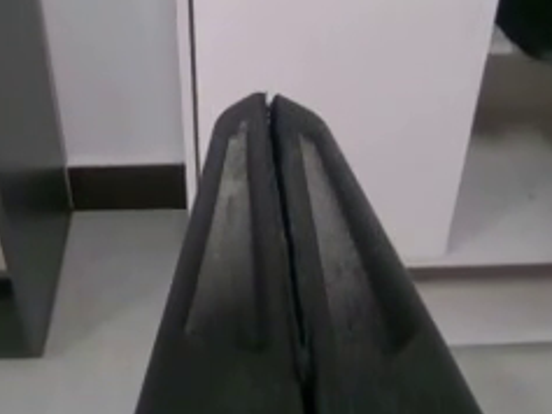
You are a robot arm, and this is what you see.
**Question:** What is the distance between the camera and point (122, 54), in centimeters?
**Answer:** 83.9 cm.

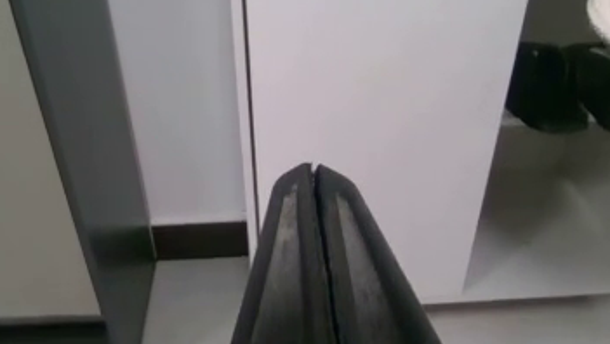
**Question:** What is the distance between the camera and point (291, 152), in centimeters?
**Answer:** 52.5 cm.

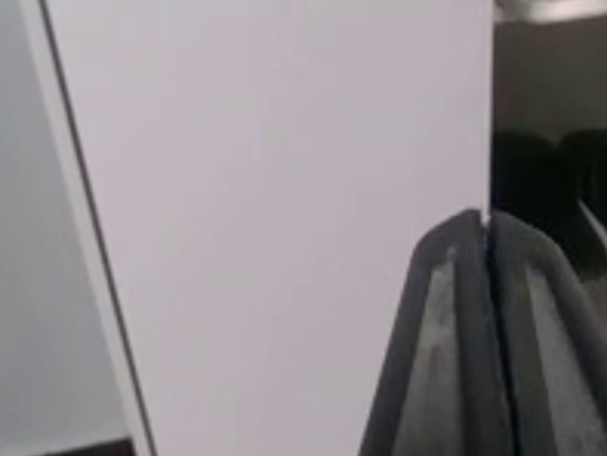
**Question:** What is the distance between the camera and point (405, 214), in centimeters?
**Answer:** 58.9 cm.

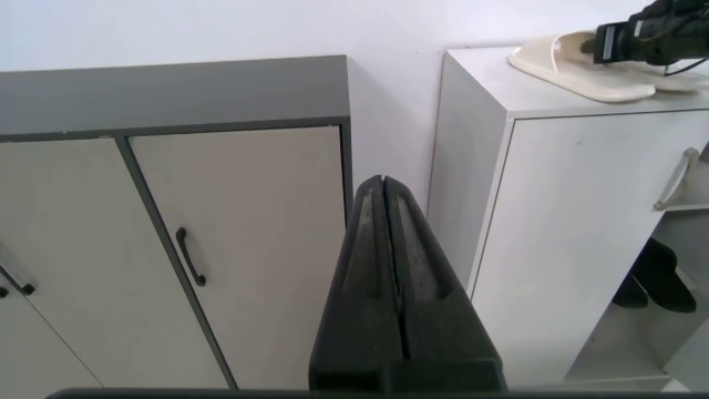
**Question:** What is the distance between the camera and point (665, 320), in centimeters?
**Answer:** 70.5 cm.

